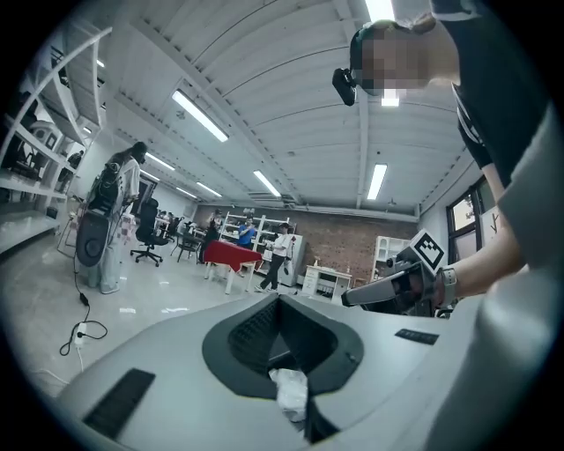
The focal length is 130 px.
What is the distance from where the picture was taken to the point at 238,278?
3.110 m

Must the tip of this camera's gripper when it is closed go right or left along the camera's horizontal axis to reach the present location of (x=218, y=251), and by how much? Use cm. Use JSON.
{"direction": "left", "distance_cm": 115.7}

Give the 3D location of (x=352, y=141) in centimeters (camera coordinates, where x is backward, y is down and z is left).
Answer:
(-192.3, -139.8, -119.2)

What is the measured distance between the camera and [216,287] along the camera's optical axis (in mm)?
2134

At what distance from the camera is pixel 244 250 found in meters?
2.198

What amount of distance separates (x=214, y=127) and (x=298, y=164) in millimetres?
1910

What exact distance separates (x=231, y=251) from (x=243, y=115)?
2382mm

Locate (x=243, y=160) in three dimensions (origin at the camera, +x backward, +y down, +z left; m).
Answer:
(-3.273, -1.648, 1.032)

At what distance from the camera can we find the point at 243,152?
295.6 centimetres

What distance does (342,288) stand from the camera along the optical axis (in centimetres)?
329.9

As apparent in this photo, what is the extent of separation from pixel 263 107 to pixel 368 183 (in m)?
2.778

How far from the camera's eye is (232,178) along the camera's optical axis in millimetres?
4316

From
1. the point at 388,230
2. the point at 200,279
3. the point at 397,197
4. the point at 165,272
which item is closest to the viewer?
the point at 165,272

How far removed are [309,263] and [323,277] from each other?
0.672 meters

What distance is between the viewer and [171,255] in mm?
2837

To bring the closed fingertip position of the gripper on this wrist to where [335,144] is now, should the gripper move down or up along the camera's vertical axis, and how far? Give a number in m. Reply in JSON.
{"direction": "up", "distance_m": 1.471}

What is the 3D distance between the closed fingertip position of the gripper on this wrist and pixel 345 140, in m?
2.592

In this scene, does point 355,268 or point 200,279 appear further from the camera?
point 355,268

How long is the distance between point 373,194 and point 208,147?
4.188 metres

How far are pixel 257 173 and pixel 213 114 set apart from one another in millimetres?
1593

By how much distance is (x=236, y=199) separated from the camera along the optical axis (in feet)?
18.084

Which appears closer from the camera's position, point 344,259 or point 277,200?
point 344,259

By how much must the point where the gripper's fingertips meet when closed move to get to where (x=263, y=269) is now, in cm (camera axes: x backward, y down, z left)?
(-421.8, 152.1, 63.6)

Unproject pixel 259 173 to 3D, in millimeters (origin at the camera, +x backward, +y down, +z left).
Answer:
(-3072, -1176, 554)

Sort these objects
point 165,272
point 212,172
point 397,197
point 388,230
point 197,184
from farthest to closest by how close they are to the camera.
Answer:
point 197,184, point 212,172, point 388,230, point 397,197, point 165,272

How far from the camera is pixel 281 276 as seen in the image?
390.1cm

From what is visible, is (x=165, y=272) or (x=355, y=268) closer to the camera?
(x=165, y=272)
